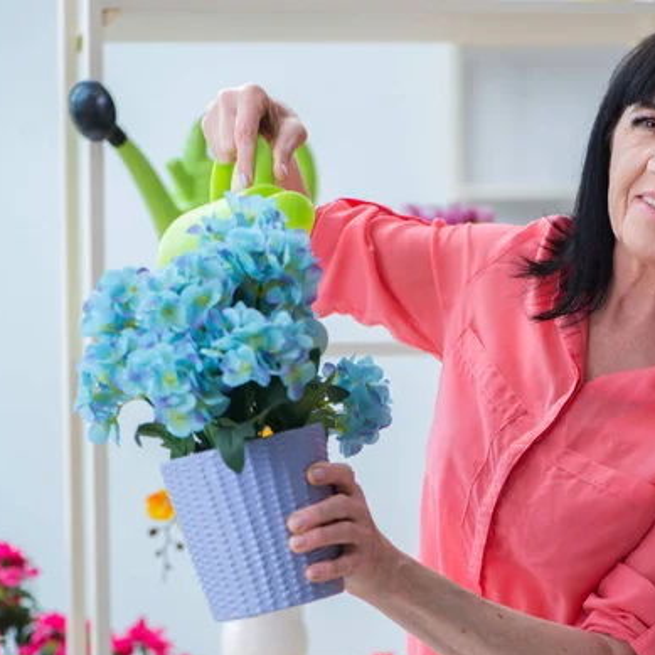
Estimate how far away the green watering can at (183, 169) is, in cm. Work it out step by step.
Opposite edges: (68, 115), (316, 191)
True span ≈ 24.9 cm
Span in the image = sqrt((316 - 68)^2 + (191 - 115)^2) = 259 px
Focal length ≈ 2060 px
Distance = focal length * true span / span in the image = 2060 * 24.9 / 259 = 198.0 cm
